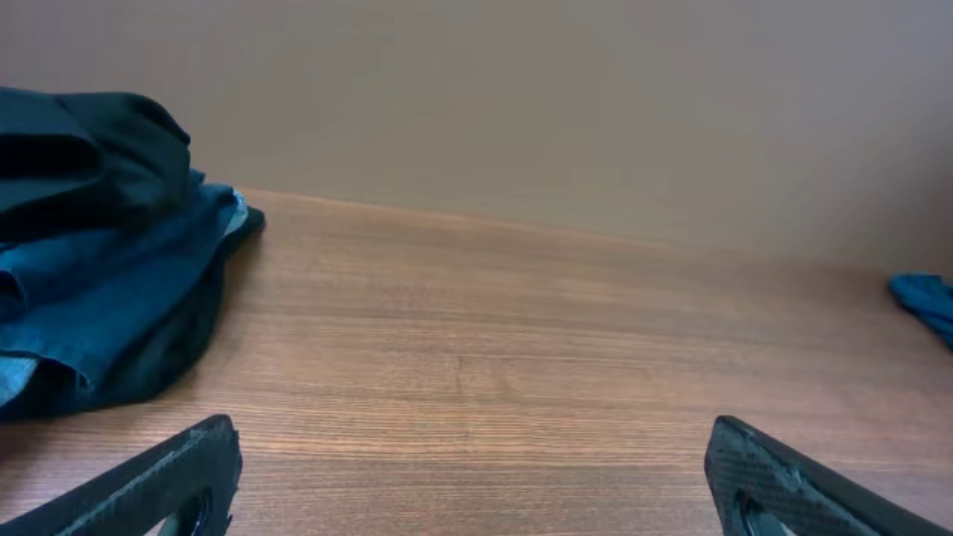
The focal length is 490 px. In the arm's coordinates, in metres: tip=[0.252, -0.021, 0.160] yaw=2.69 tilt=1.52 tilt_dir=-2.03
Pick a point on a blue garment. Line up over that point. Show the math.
Blue garment: at (81, 317)
Going straight down, the gripper lands: below the image
Gap right in the image ≈ -0.199 m
Gap up in the image ≈ 0.150 m
Image right, in the arm's axes = (cos(yaw), sin(yaw)) = (cos(2.69), sin(2.69)) = (-0.900, 0.436)
Image up, in the arm's axes = (-sin(yaw), cos(yaw)) = (-0.436, -0.900)
Move = gap right * image right + gap up * image up = -0.199 * (-0.900, 0.436) + 0.150 * (-0.436, -0.900) = (0.114, -0.222) m
Target = tip + move = (0.252, -0.021) + (0.114, -0.222) = (0.366, -0.243) m
Length of the move = sqrt(0.114^2 + (-0.222)^2) = 0.250 m
Lined up before moving (within 0.02 m)? 0.250 >= 0.02, so no
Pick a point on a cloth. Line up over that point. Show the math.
Cloth: at (94, 146)
Going straight down, the gripper lands: below the image
Gap right in the image ≈ -0.210 m
Gap up in the image ≈ 0.196 m
Image right, in the arm's axes = (cos(yaw), sin(yaw)) = (cos(2.69), sin(2.69)) = (-0.900, 0.436)
Image up, in the arm's axes = (-sin(yaw), cos(yaw)) = (-0.436, -0.900)
Move = gap right * image right + gap up * image up = -0.210 * (-0.900, 0.436) + 0.196 * (-0.436, -0.900) = (0.104, -0.268) m
Target = tip + move = (0.252, -0.021) + (0.104, -0.268) = (0.356, -0.289) m
Length of the move = sqrt(0.104^2 + (-0.268)^2) = 0.287 m
Lined up before moving (within 0.02 m)? 0.287 >= 0.02, so no
